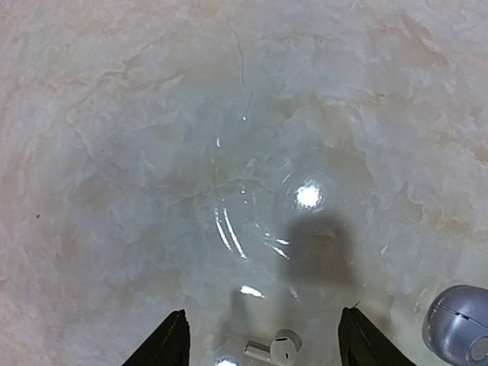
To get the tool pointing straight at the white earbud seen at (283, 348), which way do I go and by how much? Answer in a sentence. Shift it 0.013 metres right and 0.073 metres down.
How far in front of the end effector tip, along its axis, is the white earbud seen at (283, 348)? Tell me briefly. The white earbud seen at (283, 348): 0.035 metres.
